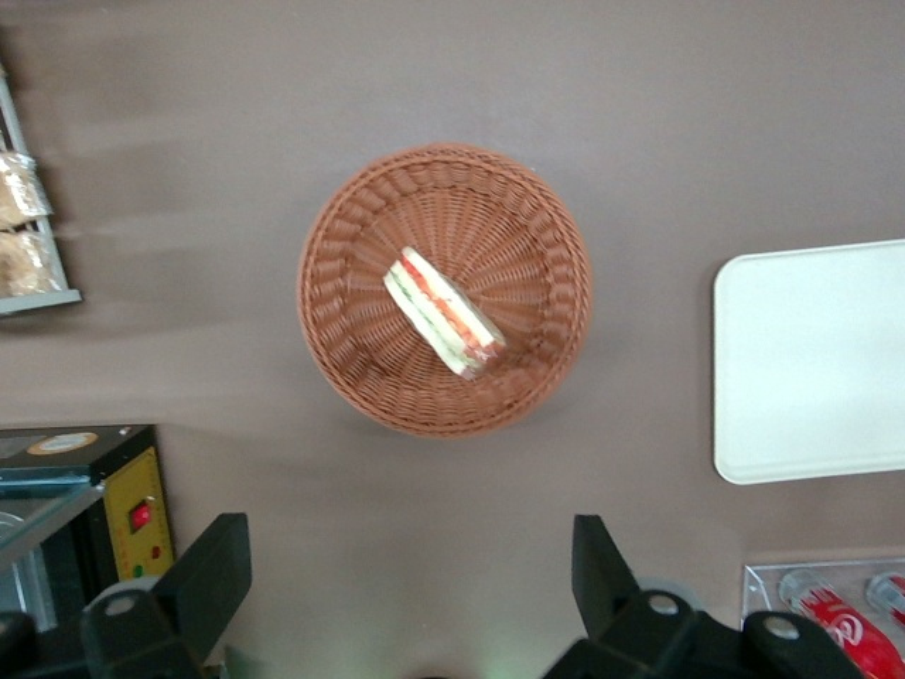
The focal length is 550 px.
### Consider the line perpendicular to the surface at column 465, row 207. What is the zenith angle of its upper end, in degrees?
2

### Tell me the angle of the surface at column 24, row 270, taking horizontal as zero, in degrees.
6

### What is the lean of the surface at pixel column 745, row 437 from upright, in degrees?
90

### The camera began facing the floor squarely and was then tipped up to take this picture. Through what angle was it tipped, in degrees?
11

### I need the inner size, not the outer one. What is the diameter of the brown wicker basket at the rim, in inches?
10.8

